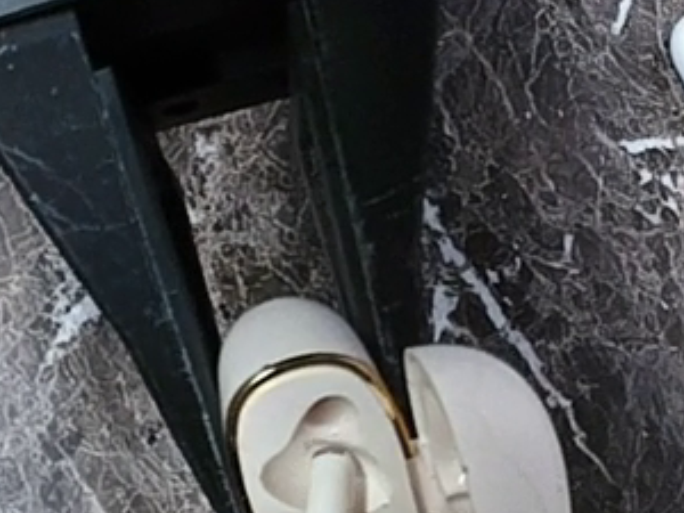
<question>Depth of the cream charging case at (292, 420) from the viewer?
A. 9.4 cm
B. 5.1 cm</question>
<answer>A. 9.4 cm</answer>
<question>How far does the point at (593, 33) lie from the point of view of this shot?
A. 188.3 cm
B. 31.3 cm
C. 56.9 cm
D. 103.5 cm</question>
<answer>B. 31.3 cm</answer>
<question>what's the real distance the cream charging case at (292, 420) to the point at (352, 92)
A. 7.9 cm
B. 2.3 cm
C. 4.2 cm
D. 1.2 cm</question>
<answer>C. 4.2 cm</answer>
<question>I need to know which of the point at (5, 484) and the point at (363, 379) is farther from the camera.
A. the point at (363, 379)
B. the point at (5, 484)</question>
<answer>B. the point at (5, 484)</answer>
<question>camera to the point at (562, 359) distance pls
A. 15.1 cm
B. 27.0 cm</question>
<answer>B. 27.0 cm</answer>
